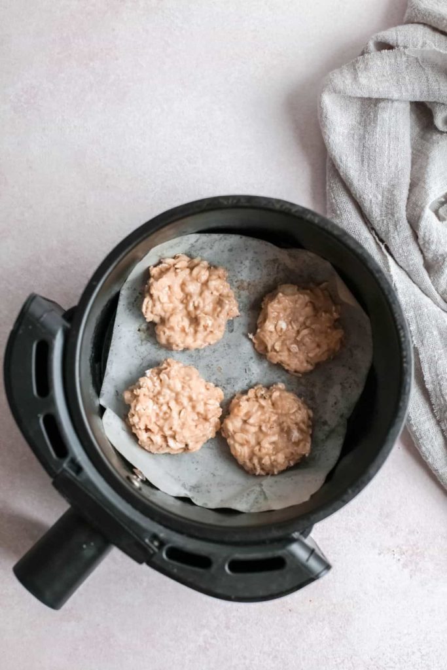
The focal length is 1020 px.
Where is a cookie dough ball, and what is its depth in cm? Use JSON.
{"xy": [173, 409], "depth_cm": 72.2}
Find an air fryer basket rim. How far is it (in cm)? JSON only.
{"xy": [76, 370], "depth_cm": 64.7}
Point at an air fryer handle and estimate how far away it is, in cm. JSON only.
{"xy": [61, 559], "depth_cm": 64.4}
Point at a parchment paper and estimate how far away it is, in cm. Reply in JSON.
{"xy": [239, 374], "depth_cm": 76.1}
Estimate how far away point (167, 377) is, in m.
0.73
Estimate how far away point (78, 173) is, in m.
0.79
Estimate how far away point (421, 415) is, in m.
0.78
